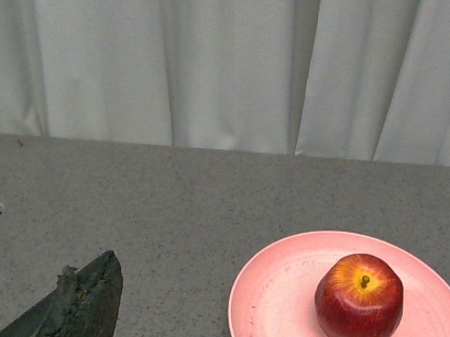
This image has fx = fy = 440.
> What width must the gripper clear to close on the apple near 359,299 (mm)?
About 81 mm.
